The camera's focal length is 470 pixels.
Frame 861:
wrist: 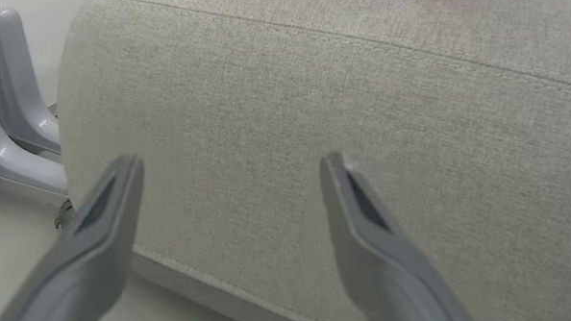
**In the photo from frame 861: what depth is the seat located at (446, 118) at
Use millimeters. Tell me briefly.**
Estimated at 262 mm.

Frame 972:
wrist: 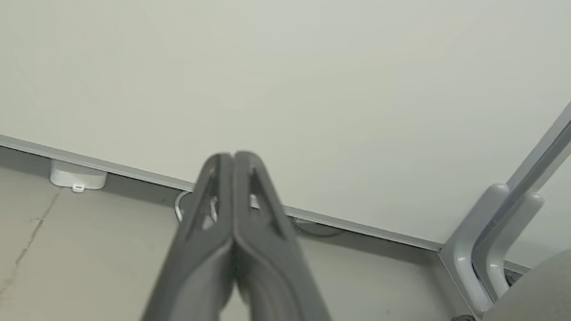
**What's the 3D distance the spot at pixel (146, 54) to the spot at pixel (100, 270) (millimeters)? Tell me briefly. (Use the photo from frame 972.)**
About 329 mm.

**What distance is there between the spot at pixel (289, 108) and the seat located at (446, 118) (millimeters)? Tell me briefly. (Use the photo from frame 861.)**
Close to 89 mm.

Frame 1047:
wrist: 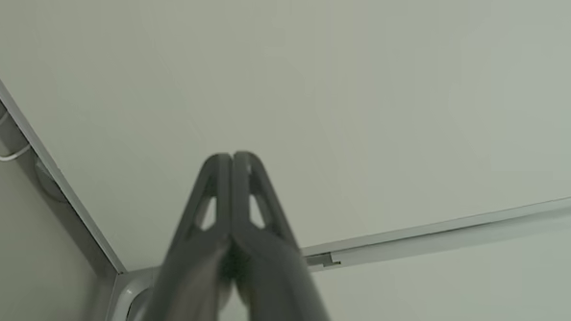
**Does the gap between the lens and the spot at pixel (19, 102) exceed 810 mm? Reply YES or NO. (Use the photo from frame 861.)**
NO

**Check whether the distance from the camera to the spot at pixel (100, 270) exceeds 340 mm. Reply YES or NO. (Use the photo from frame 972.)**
YES

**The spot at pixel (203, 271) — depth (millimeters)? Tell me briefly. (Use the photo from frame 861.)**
391 mm.

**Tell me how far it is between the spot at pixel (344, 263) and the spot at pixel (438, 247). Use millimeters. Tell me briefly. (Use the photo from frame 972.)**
I'd say 196 mm.

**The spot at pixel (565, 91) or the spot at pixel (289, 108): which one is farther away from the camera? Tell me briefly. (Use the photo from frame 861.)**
The spot at pixel (289, 108) is the more distant one.

